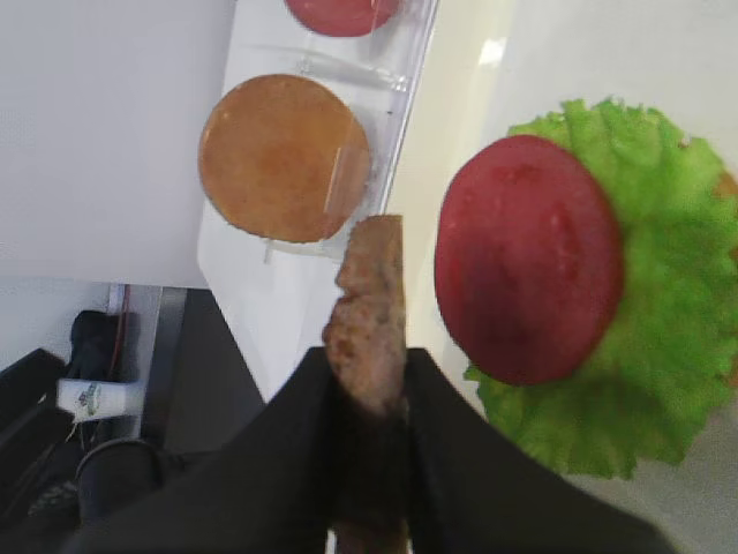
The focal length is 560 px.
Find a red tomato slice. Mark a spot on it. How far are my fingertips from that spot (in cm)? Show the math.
Where the fingertips would meet: at (370, 374), depth ≈ 12.2 cm
Red tomato slice: at (528, 248), depth ≈ 18.0 cm
Forward = object depth − fingertip depth = 18.0 − 12.2 = 5.8 cm
Right of the fingertips ≈ 5.0 cm
Down from the fingertips ≈ -2.9 cm
Distance = √(forward² + right² + down²) = √(5.8² + 5.0² + (-2.9)²) = 8.2 cm
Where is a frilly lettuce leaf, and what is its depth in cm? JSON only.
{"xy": [639, 401], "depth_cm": 15.4}
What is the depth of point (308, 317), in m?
0.41
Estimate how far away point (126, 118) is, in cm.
72.7
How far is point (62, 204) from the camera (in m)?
0.72
